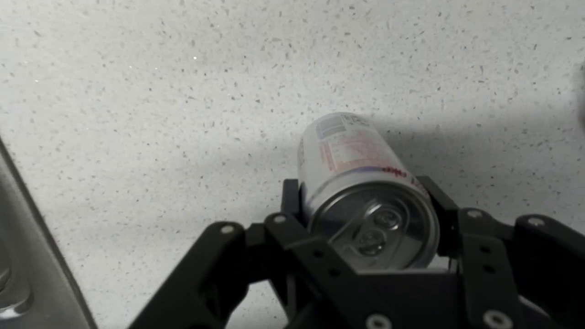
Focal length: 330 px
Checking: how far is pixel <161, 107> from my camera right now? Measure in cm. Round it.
24 cm
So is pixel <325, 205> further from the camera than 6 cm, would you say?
yes
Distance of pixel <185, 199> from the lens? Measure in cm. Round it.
27 cm
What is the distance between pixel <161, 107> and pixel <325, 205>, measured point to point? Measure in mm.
156 mm
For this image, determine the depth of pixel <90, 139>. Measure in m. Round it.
0.25 m
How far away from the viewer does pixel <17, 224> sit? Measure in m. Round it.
0.27 m
